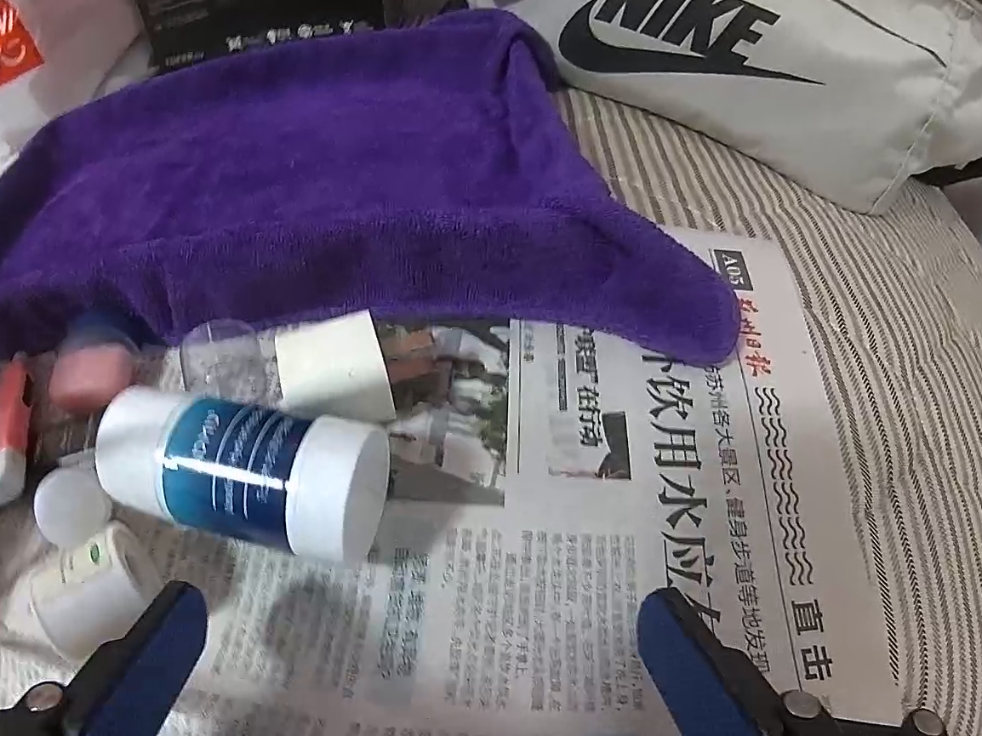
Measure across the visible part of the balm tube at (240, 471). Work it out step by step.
True size ≈ 3.2 cm
Endpoints: (230, 536), (251, 405)
Size in the image = √((251 - 230)² + (536 - 405)²) = 133 px
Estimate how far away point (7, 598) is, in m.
0.132
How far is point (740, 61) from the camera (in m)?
0.176
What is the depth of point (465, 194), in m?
0.199
